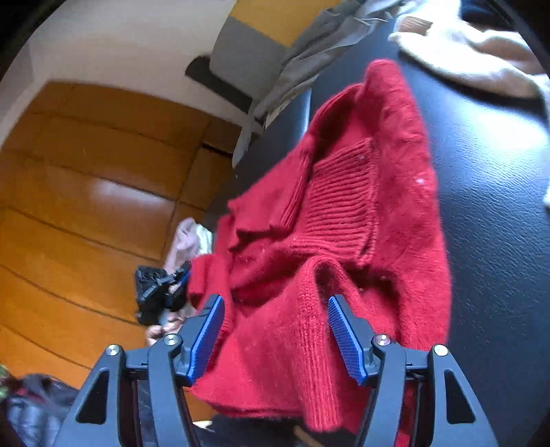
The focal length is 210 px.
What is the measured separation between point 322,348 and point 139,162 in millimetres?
1457

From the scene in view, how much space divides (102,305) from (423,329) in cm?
131.3

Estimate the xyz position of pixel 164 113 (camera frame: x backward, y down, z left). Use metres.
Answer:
(-1.207, -0.947, 0.813)

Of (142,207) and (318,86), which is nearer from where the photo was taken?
(318,86)

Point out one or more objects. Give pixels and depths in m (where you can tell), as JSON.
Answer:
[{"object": "red sweater", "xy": [361, 206], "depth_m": 0.132}, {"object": "wooden floor", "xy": [86, 189]}]

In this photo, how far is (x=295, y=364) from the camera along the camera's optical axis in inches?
4.10

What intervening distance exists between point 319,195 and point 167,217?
121.8 centimetres

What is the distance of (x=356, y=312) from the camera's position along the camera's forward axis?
0.347ft

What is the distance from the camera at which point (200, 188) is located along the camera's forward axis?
4.253ft

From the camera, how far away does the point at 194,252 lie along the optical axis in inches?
21.19

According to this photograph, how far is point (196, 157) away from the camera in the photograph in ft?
4.286

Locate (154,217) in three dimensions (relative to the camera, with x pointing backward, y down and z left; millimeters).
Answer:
(-1133, -144, 721)

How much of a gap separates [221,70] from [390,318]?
49.46 inches

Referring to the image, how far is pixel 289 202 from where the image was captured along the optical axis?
7.72 inches

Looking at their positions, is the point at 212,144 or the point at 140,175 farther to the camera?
the point at 212,144

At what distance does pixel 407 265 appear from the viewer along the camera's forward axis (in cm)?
9.8

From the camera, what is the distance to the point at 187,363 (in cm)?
6.2

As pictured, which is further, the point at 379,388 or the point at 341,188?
the point at 341,188
